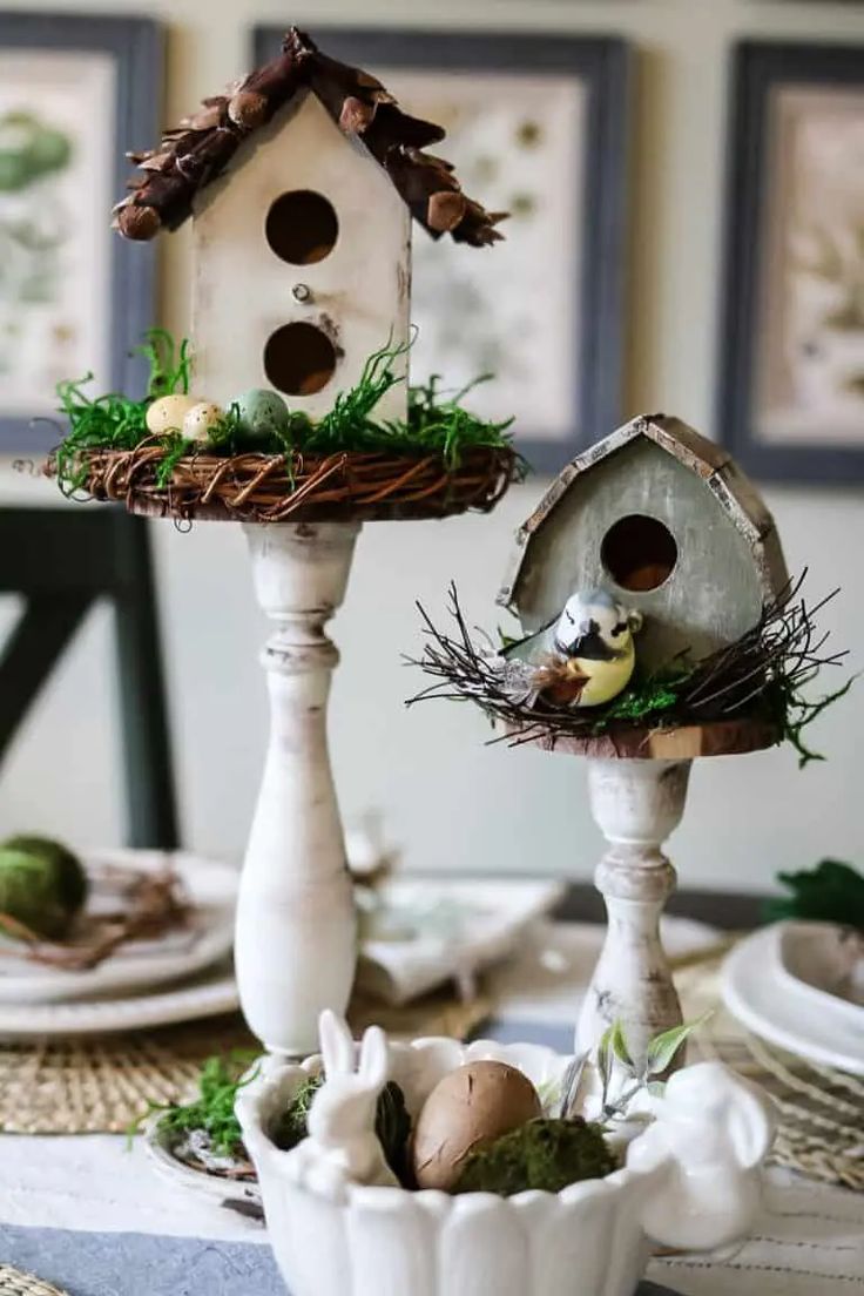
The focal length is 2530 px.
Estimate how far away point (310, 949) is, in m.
1.15
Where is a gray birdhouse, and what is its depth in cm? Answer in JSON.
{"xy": [653, 542], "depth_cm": 110.7}
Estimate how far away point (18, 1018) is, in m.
1.24
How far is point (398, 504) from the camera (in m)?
1.11
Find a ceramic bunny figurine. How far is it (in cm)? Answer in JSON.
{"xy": [704, 1156], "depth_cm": 93.4}
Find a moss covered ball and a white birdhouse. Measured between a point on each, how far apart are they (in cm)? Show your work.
Moss covered ball: at (538, 1159), depth: about 93.0 cm
White birdhouse: at (302, 225), depth: about 117.7 cm
Gap in the image plane: about 39.7 cm
Depth gap = 117.7 - 93.0 = 24.7 cm
Distance = sqrt(gap in the image plane^2 + depth gap^2) = sqrt(39.7^2 + 24.7^2) = 46.8 cm
